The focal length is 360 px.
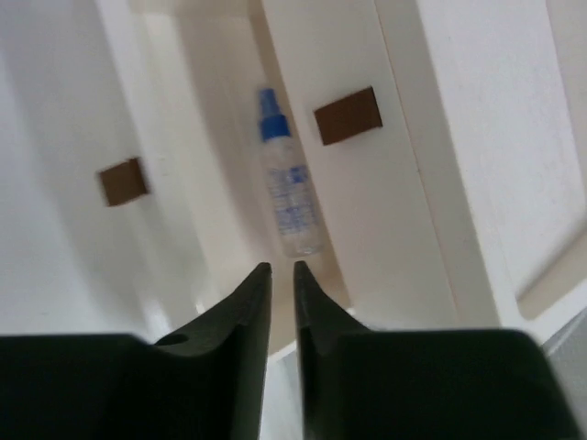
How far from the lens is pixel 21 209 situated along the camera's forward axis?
10.47 inches

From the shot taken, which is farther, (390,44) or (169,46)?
(169,46)

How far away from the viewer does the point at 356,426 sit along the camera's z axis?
0.096 ft

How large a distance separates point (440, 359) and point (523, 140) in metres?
0.229

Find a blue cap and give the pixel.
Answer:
(274, 126)

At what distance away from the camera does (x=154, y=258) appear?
207 millimetres

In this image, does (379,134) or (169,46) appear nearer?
(379,134)

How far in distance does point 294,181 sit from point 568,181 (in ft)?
0.632

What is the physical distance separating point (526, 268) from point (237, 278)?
0.226 meters

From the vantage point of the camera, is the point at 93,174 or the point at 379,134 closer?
the point at 379,134

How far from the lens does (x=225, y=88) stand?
27.8cm

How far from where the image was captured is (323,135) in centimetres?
19.8

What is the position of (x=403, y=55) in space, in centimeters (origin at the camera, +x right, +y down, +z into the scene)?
(4.7, -7.3, 15.7)

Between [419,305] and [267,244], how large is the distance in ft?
0.453

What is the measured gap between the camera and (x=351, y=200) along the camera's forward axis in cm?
20.9

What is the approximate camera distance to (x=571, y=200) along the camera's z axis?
0.254 meters

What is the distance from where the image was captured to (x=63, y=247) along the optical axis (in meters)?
0.280

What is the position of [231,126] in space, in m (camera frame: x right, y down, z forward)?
(-0.050, -0.075, 0.282)
